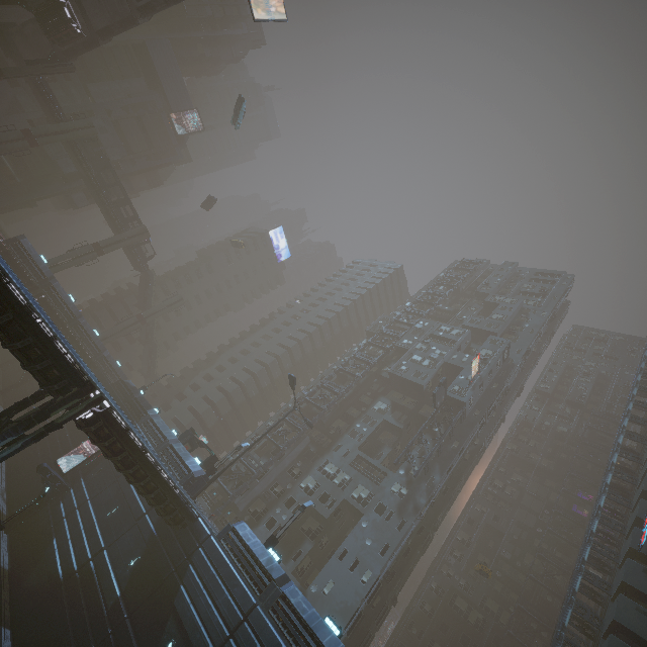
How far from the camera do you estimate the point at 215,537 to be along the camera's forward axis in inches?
917

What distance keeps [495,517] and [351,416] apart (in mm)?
32250

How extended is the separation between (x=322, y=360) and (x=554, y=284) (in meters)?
49.8

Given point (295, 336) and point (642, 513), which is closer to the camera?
point (642, 513)

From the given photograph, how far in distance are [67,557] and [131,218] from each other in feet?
169

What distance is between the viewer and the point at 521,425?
68.2 m

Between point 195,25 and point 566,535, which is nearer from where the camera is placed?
point 566,535

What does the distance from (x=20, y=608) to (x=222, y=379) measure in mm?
41662

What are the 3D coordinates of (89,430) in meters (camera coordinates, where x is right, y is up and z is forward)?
(-13.04, -5.94, 18.03)

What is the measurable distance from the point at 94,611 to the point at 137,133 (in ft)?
247

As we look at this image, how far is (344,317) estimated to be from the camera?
7631 centimetres

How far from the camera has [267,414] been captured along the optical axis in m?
66.6

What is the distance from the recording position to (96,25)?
38688 millimetres

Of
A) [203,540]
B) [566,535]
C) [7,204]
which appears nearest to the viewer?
[203,540]

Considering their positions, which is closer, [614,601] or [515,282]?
[614,601]

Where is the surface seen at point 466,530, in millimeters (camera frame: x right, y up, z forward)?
(23892, -34529, 54031)

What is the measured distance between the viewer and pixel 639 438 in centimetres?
3731

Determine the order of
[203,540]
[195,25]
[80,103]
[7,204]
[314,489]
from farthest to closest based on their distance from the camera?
[195,25] → [80,103] → [7,204] → [314,489] → [203,540]

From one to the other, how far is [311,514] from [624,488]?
37.5 metres

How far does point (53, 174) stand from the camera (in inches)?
2280

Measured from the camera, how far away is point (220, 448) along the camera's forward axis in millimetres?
62031

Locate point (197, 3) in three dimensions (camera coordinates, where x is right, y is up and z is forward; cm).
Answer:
(-2896, 7362, 7444)

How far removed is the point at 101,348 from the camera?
4791 cm
